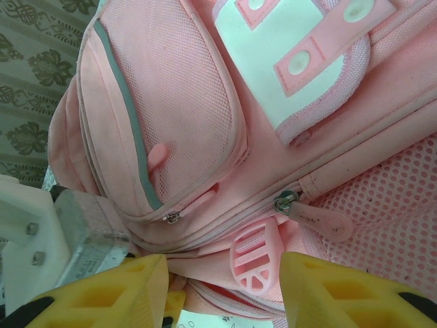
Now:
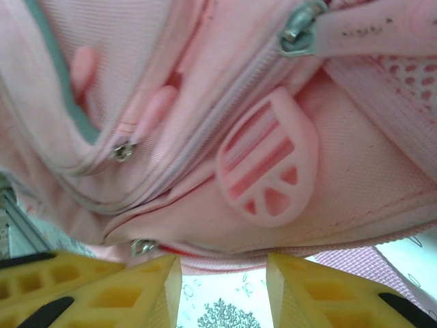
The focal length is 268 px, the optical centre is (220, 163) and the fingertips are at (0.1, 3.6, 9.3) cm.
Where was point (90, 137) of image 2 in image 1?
[153, 204]
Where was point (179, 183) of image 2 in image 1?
[205, 246]
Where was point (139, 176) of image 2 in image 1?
[179, 234]
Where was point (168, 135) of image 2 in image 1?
[204, 218]
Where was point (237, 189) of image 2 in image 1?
[240, 269]
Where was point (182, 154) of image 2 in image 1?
[211, 233]
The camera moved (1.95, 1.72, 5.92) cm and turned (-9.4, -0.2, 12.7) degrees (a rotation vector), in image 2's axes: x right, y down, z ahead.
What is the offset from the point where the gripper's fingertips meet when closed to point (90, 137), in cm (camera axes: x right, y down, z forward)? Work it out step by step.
Match in image 1: (153, 204)
Lens distortion: small
Without the rotation = (153, 204) rotated by (9.4, 0.2, -12.7) degrees = (161, 173)
Parallax in x = 161 - 90 = 71 px
Pixels from centre = 161 - 220 = -59 px
Depth = (focal length * move right - pixels from centre * move ahead) / parallax = (268 * 1.95 - (-59) * 5.92) / 71 = (522.6 - (-349.28)) / 71 = 871.88 / 71 = 12.3 cm
Right of the camera = (x - centre x) * depth / focal length = (90 - 220) * 12.3 / 268 = -6.0 cm
Down from the camera = (y - centre y) * depth / focal length = (137 - 163) * 12.3 / 268 = -1.2 cm
From the fingertips = (right, down, depth) - fingertips = (-6.0, -1.2, 12.3) - (0.1, 3.6, 9.3) = (-6.1, -4.8, 3.0) cm
Between the fingers? no
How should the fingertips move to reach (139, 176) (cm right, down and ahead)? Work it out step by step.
Match in image 1: (179, 234)
Lens distortion: small
Without the rotation = (179, 234) rotated by (9.4, 0.2, -12.7) degrees = (193, 196)
Parallax in x = 193 - 139 = 54 px
Pixels from centre = 193 - 220 = -27 px
Depth = (focal length * move right - pixels from centre * move ahead) / parallax = (268 * 1.95 - (-27) * 5.92) / 54 = (522.6 - (-159.84)) / 54 = 682.44 / 54 = 12.6 cm
Right of the camera = (x - centre x) * depth / focal length = (139 - 220) * 12.6 / 268 = -3.8 cm
Down from the camera = (y - centre y) * depth / focal length = (176 - 163) * 12.6 / 268 = 0.6 cm
From the fingertips = (right, down, depth) - fingertips = (-3.8, 0.6, 12.6) - (0.1, 3.6, 9.3) = (-3.9, -3.0, 3.3) cm
Between the fingers? no
